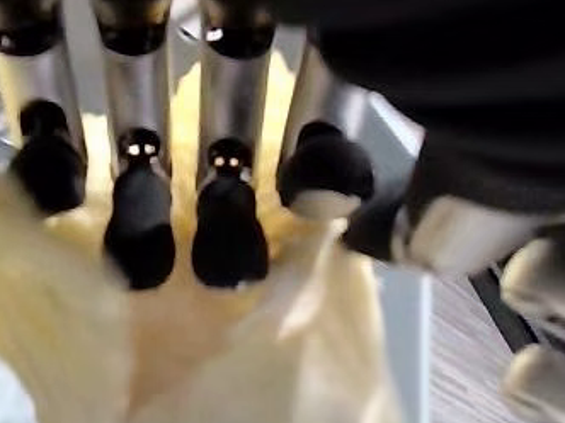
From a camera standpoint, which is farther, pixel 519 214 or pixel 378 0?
pixel 519 214

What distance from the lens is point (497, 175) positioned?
77 millimetres

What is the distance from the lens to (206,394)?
0.327 ft

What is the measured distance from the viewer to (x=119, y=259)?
0.09 m

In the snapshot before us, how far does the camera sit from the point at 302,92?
100mm

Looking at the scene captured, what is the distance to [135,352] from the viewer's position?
9.6cm

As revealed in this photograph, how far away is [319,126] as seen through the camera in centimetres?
10.3

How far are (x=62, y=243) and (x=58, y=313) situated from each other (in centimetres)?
1.4

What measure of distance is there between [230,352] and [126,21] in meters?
0.07

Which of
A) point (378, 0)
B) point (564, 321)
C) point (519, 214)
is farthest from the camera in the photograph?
point (564, 321)

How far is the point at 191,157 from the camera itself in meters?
0.13

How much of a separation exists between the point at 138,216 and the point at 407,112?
2.02 inches

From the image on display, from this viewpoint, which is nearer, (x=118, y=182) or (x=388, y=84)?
(x=388, y=84)

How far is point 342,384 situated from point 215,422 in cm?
2.9

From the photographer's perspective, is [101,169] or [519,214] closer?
[519,214]

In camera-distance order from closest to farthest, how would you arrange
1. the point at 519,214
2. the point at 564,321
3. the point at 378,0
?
the point at 378,0
the point at 519,214
the point at 564,321

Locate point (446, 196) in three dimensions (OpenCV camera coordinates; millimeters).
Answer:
(24, -2, 84)

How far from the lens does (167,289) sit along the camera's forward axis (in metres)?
0.10

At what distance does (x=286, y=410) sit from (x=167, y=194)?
5.1 cm

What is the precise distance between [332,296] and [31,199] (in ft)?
0.22

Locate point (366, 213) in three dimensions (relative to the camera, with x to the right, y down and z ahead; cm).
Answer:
(1.8, 0.1, 11.9)

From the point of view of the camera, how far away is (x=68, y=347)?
0.301 feet

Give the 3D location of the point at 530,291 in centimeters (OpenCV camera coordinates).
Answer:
(4.9, 1.7, 11.2)
